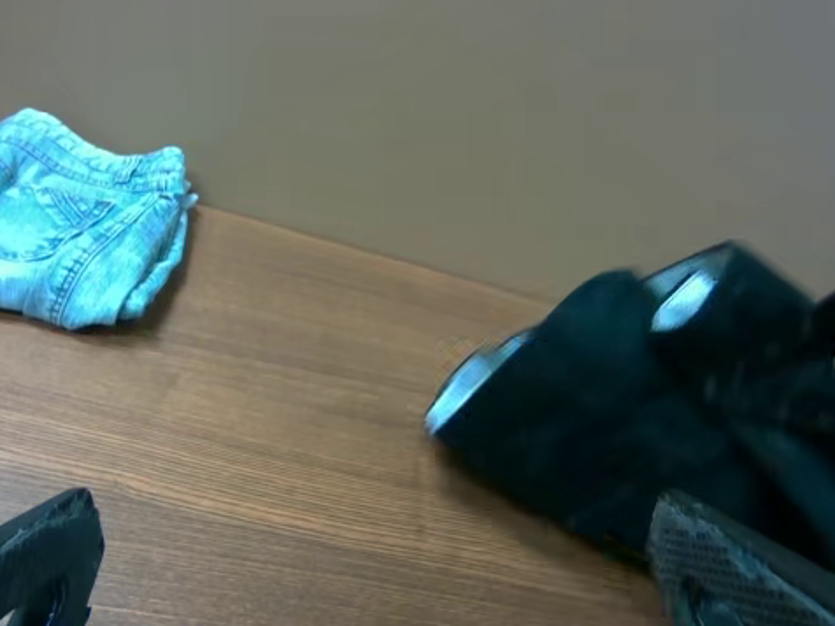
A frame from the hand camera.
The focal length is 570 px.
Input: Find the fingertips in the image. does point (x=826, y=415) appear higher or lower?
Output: Higher.
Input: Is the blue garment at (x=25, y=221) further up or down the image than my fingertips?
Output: Up.
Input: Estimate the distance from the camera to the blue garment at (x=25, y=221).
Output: 41.9 cm.
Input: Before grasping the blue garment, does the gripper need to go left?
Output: Yes.
